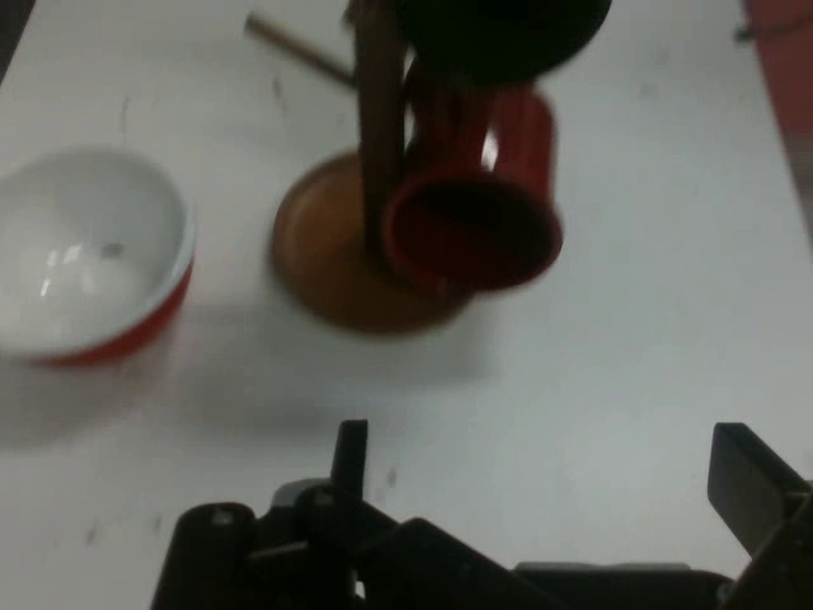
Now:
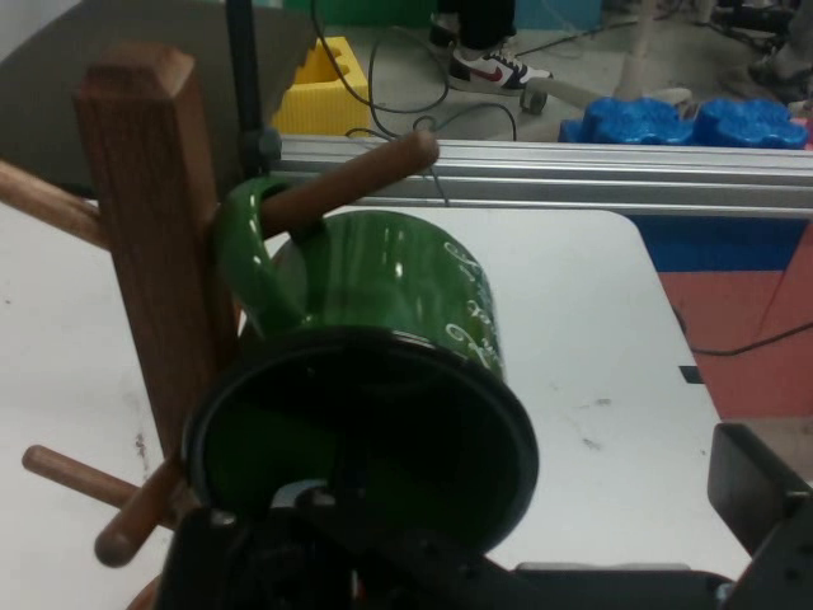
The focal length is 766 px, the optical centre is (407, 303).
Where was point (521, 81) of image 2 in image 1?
out of view
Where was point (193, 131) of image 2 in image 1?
out of view
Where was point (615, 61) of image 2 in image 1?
out of view
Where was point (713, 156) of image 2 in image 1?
out of view
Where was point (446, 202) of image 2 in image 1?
out of view
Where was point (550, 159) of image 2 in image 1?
out of view
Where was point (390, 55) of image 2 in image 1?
out of view
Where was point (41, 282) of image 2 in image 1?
out of view
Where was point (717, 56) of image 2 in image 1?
out of view
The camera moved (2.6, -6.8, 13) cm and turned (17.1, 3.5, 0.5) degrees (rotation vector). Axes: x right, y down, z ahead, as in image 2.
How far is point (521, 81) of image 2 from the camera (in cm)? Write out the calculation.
Same point in image 1: out of view, so can't triangulate
Estimated depth ≈ 233.8 cm
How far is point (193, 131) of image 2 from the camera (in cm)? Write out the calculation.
Same point in image 1: out of view, so can't triangulate
Estimated depth ≈ 17.9 cm
